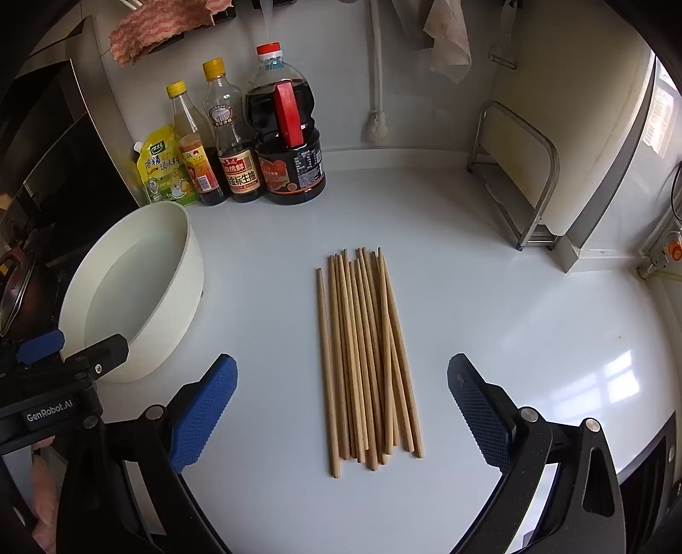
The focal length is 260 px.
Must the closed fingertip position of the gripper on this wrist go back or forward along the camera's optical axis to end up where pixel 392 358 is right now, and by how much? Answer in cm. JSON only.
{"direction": "forward", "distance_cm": 12.4}

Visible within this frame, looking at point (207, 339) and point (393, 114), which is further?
point (393, 114)

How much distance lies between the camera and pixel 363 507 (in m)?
0.177

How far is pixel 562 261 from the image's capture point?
302mm

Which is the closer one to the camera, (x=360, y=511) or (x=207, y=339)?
(x=360, y=511)

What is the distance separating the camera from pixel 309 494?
7.35 inches

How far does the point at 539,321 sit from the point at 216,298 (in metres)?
0.417

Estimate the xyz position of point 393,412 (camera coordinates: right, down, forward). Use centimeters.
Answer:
(4.7, 11.4, 22.3)

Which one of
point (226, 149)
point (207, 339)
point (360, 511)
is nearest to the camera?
point (360, 511)

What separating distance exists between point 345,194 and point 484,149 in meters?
0.291

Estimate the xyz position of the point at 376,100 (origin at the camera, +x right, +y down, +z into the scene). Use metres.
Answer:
(0.055, -0.312, 0.347)

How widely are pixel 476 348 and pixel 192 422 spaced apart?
270 mm

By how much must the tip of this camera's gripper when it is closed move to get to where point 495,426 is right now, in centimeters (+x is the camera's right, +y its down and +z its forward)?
(4.8, 0.7, -6.4)

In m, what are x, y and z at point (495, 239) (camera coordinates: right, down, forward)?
(0.229, -0.077, 0.339)

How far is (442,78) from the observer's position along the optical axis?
0.988ft

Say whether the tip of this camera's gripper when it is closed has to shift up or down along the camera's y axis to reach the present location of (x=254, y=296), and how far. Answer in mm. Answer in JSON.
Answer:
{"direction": "up", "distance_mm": 29}

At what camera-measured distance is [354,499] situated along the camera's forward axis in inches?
7.19

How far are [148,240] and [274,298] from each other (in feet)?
0.923

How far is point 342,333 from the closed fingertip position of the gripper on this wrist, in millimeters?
143

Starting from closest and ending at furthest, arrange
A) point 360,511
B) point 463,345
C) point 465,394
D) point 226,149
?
point 465,394 → point 360,511 → point 463,345 → point 226,149

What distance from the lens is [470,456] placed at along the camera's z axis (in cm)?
19.4

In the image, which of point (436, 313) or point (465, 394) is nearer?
point (465, 394)

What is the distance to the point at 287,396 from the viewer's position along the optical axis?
24.3cm

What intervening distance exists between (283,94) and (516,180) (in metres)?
0.347

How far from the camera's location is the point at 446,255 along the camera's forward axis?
0.327 m

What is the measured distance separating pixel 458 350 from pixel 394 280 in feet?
0.365

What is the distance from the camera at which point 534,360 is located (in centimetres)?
23.7
